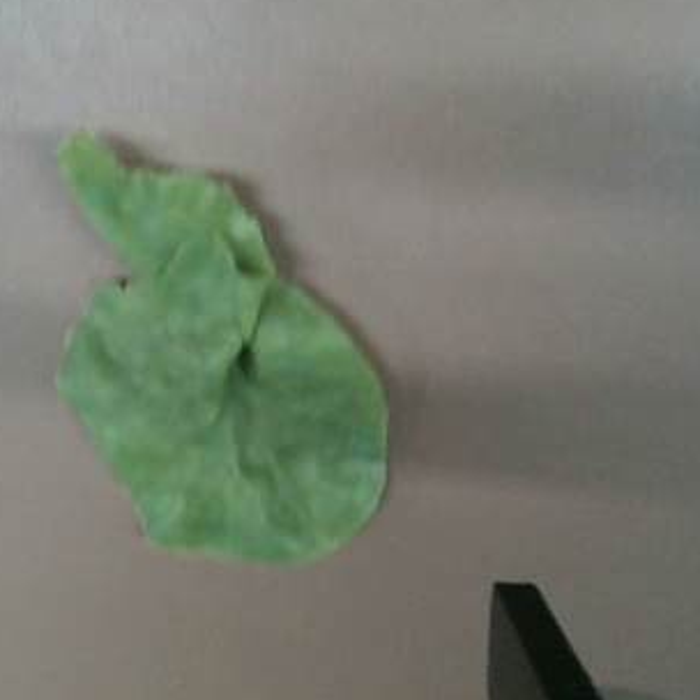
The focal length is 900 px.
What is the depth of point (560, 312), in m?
0.277
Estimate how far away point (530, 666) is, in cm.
12.5
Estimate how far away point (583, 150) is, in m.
0.265
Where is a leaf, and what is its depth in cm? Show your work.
Pixel: (219, 392)
Edge pixels: (67, 142), (324, 554)
Apparent span = √((324 − 67)² + (554 − 142)²) = 486 px
Physical span ≈ 15.7 cm
Distance = focal length × physical span ÷ apparent span = 900 × 15.7 ÷ 486 = 29.1 cm
